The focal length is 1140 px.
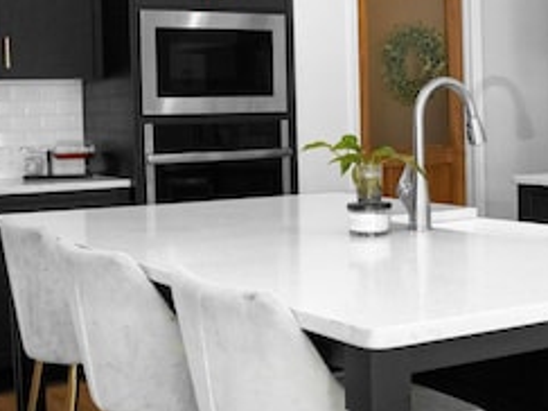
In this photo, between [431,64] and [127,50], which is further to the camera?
[431,64]

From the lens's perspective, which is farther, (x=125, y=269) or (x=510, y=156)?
(x=510, y=156)

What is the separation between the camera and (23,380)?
3611 mm

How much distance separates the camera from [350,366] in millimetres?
1811

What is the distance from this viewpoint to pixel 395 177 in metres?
6.25

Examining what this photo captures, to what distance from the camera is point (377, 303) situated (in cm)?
194

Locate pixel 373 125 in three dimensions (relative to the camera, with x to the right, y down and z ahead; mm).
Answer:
(552, -445, 6283)

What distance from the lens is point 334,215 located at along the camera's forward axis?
3.41m

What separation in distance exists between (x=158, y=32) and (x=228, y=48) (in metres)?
0.37

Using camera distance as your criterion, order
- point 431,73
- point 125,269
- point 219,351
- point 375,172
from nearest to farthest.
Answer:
point 219,351 < point 125,269 < point 375,172 < point 431,73

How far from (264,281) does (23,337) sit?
1.17 m

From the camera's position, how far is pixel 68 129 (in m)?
5.86

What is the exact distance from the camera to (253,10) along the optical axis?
5623 mm

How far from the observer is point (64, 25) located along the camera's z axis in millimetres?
5484

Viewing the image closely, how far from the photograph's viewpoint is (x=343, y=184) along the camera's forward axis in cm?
607

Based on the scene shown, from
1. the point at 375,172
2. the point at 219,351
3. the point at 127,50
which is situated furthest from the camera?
the point at 127,50

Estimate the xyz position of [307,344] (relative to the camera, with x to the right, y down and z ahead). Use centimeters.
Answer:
(6, 23, 190)

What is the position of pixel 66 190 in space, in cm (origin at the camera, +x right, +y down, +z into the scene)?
(-92, -7, 521)

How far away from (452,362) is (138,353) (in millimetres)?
886

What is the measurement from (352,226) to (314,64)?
3134mm

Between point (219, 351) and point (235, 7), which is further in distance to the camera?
point (235, 7)

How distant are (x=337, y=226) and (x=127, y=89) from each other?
8.03 ft

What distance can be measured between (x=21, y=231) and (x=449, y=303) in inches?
60.2
